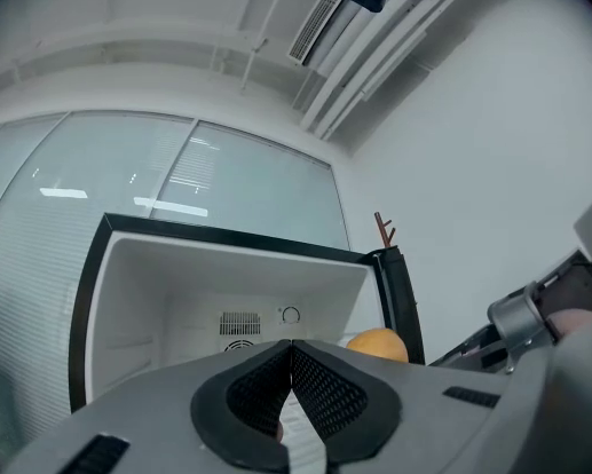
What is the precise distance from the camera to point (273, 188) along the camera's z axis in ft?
3.149

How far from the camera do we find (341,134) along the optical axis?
170.8 centimetres

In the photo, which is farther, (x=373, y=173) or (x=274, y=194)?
(x=373, y=173)

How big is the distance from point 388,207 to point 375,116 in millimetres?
900

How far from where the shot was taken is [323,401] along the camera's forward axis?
64 mm

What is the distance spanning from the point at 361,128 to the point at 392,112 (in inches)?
13.61

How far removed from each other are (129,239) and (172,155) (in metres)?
0.892

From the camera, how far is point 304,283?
0.305m

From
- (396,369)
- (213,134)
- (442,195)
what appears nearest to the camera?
(396,369)

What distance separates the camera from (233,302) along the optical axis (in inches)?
13.21

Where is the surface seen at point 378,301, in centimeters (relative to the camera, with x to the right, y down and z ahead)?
(13.4, 10.2, 25.1)

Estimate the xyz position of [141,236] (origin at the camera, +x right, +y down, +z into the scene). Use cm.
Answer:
(-16.5, -0.4, 14.7)

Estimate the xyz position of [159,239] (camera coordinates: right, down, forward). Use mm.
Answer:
(-145, 0, 155)

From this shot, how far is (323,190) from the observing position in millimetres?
1166

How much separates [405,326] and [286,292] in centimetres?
23.4

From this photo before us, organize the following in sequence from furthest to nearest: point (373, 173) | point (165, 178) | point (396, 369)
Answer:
point (373, 173), point (165, 178), point (396, 369)

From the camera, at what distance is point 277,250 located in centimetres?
21.6

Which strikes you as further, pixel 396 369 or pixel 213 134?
pixel 213 134

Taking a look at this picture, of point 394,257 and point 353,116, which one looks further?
point 353,116

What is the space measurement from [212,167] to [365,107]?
1.550 metres

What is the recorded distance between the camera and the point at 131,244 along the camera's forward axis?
0.144 meters

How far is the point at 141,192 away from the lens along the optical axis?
0.603 meters

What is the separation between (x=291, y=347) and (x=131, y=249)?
0.647 feet
